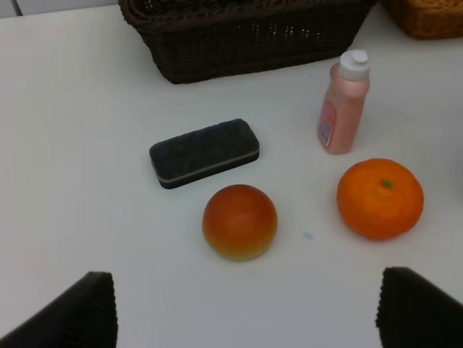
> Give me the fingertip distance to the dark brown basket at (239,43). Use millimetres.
387 mm
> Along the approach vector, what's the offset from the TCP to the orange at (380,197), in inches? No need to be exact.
8 in
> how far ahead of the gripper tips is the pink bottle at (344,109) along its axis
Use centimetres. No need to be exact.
28 cm
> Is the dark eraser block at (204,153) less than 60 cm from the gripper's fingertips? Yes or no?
yes
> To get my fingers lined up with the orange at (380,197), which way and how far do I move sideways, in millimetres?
113 mm to the right
